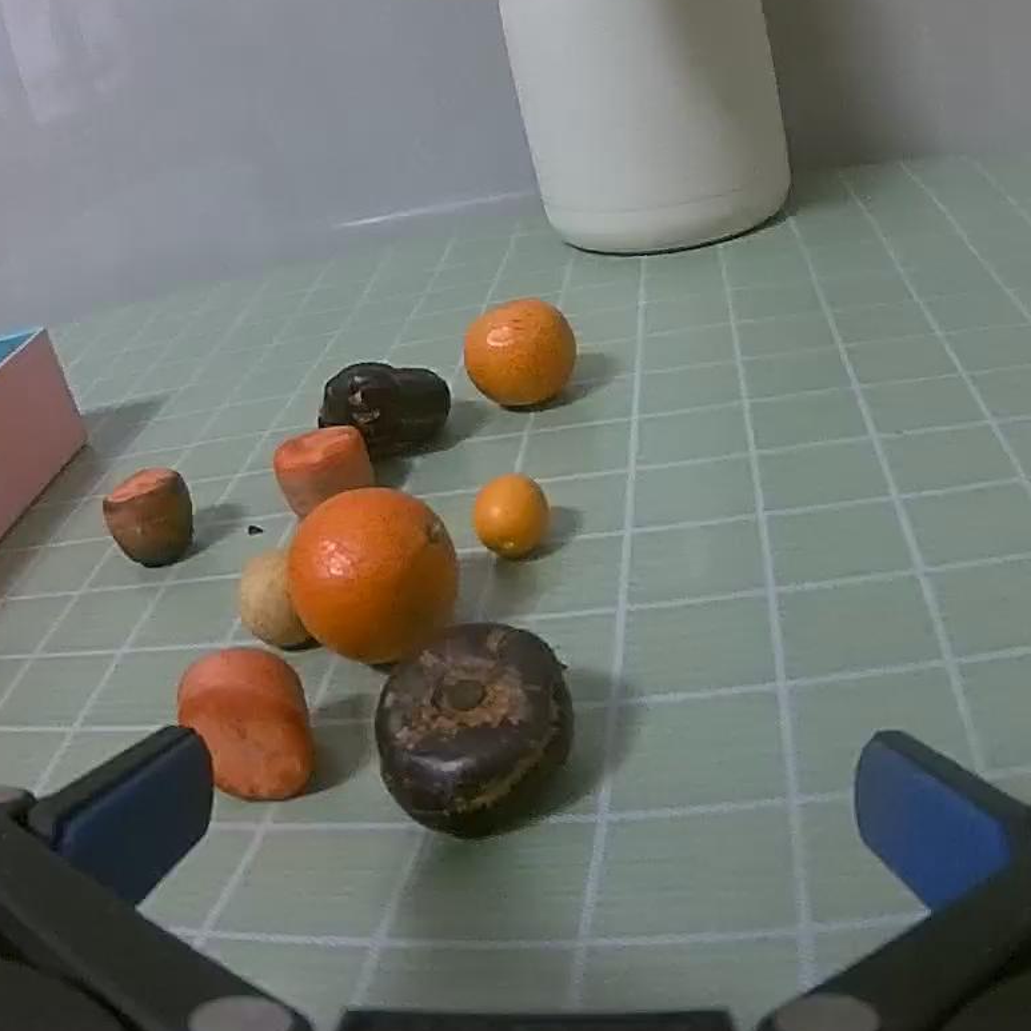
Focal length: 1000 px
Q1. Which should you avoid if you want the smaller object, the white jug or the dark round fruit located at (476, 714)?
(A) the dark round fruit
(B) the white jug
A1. (B) the white jug

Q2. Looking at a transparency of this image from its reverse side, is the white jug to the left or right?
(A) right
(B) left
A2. (B) left

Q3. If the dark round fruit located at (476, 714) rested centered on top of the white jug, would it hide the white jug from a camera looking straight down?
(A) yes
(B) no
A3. (B) no

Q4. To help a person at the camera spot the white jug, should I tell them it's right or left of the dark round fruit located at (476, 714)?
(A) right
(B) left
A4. (A) right

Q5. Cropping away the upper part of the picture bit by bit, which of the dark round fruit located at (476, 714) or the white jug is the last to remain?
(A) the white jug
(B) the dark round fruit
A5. (B) the dark round fruit

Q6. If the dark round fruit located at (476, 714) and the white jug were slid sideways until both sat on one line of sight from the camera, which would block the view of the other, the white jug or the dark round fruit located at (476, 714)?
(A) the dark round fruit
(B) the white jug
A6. (A) the dark round fruit

